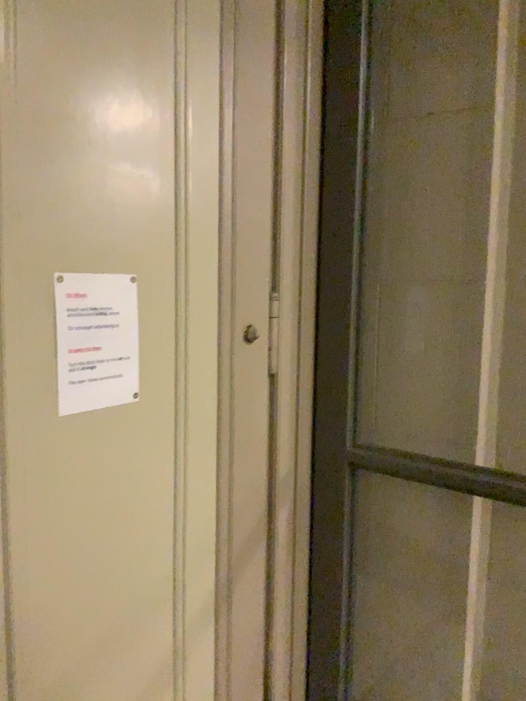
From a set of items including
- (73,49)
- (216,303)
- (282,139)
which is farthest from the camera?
(282,139)

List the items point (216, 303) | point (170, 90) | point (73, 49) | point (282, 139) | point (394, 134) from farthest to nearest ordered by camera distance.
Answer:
point (394, 134) > point (282, 139) > point (216, 303) > point (170, 90) > point (73, 49)

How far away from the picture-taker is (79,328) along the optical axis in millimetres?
1221

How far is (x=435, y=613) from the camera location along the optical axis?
6.29ft

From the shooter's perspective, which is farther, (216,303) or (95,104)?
(216,303)

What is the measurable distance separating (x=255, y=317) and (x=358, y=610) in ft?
3.79

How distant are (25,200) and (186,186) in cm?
41

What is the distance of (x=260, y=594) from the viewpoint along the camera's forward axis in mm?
1789

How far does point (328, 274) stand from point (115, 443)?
33.9 inches

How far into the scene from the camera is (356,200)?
1.74m

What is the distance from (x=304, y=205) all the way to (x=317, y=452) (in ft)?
2.57

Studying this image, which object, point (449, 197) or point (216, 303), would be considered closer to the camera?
point (216, 303)

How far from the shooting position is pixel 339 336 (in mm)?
1823

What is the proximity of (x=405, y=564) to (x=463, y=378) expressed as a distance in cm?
66

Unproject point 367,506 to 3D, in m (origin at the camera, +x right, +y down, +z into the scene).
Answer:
(0.37, 0.57, 2.02)

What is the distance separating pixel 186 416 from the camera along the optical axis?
146 cm

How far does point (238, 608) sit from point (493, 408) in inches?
38.4

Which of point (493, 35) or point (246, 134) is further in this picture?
point (493, 35)

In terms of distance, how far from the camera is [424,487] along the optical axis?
1.89 metres

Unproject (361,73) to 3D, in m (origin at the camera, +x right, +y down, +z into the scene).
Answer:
(0.29, -0.78, 1.70)

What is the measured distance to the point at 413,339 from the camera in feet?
6.24

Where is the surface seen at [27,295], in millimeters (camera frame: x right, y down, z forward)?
(-453, -91, 1125)

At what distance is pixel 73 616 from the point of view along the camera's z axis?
1.26m
